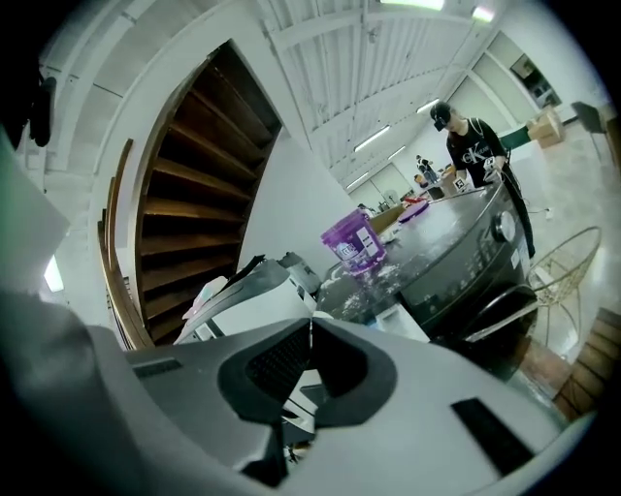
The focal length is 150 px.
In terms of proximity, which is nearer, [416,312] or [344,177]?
[416,312]

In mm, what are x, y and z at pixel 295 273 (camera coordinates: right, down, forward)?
(-128, 231, 1209)

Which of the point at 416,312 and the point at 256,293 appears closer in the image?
the point at 416,312

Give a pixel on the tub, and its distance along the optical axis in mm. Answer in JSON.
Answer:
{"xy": [356, 242], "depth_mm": 404}

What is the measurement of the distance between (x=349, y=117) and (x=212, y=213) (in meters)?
2.857

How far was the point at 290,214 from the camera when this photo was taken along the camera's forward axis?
1.693 meters

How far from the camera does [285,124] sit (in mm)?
1457

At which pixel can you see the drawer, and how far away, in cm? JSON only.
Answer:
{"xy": [403, 317], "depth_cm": 22.7}

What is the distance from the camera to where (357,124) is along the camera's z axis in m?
2.553

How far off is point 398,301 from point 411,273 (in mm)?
62

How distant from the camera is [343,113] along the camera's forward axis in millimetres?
2032

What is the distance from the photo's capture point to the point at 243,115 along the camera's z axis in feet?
3.443

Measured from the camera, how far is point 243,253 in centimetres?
179.4

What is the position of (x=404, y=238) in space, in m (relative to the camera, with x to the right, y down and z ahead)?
(0.298, -0.023, 0.422)

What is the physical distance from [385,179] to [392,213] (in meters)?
4.338

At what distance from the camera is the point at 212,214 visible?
123.4 centimetres

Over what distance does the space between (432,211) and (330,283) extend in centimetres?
45.6

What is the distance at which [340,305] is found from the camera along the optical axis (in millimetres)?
327

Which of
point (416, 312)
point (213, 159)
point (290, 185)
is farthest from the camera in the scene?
point (290, 185)
